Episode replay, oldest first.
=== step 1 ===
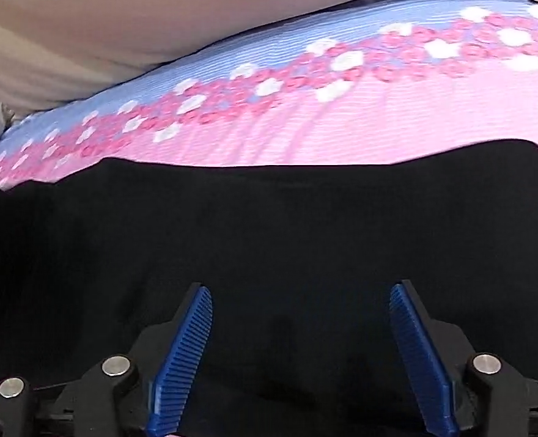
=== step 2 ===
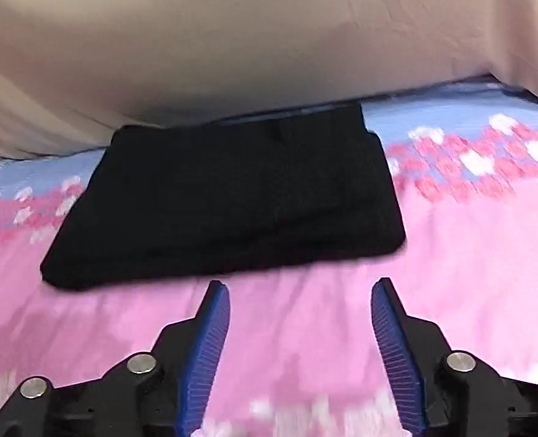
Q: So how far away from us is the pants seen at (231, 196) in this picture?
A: About 35.2 cm from the camera.
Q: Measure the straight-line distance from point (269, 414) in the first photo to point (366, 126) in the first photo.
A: My estimate is 23.0 cm.
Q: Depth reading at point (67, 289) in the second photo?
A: About 33.0 cm.
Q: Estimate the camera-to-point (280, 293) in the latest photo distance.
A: Point (280, 293) in the latest photo sits about 28.6 cm away.
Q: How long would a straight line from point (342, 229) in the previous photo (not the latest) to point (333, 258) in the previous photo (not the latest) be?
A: Somewhere around 2.1 cm.
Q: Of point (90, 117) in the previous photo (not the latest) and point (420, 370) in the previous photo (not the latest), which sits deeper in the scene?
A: The more distant is point (90, 117) in the previous photo (not the latest).
